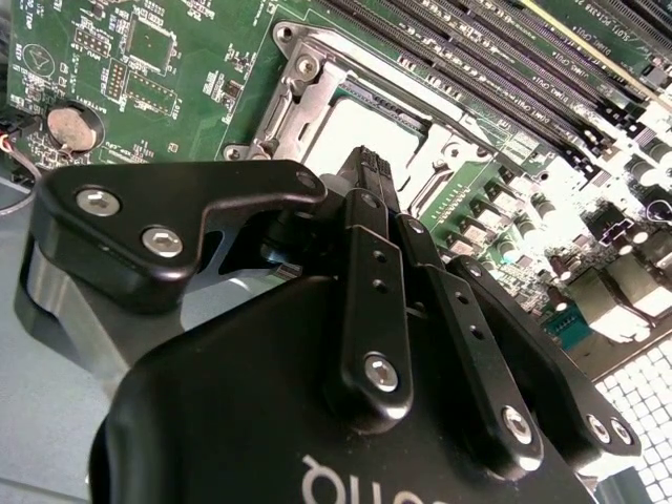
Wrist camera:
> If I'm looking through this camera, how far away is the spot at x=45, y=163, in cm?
Roughly 19.9 centimeters.
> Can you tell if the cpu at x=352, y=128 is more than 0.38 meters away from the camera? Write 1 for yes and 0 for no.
0
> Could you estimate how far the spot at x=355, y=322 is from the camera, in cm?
It's roughly 7.6 centimeters from the lens.
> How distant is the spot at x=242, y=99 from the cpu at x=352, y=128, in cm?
My estimate is 4.8 centimeters.
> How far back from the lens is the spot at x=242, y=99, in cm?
Close to 17.5 centimeters.
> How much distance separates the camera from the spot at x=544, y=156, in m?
0.183 meters or so.
